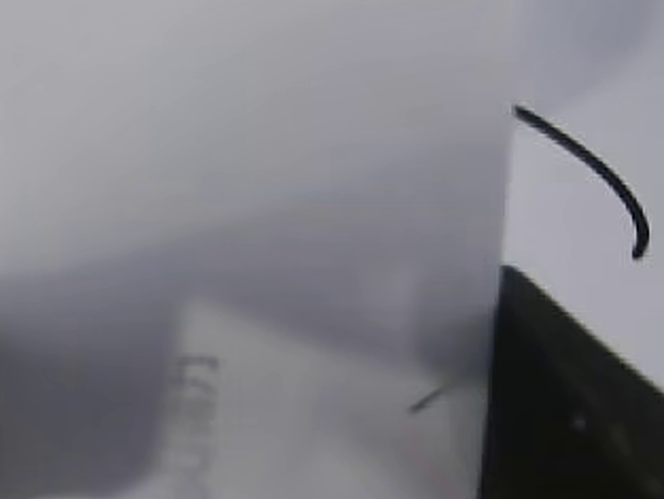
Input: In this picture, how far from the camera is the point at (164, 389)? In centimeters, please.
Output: Approx. 11.0cm.
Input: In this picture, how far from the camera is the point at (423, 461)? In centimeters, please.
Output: Approx. 11.5cm.
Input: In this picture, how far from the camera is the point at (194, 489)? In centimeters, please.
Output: Approx. 11.4cm.
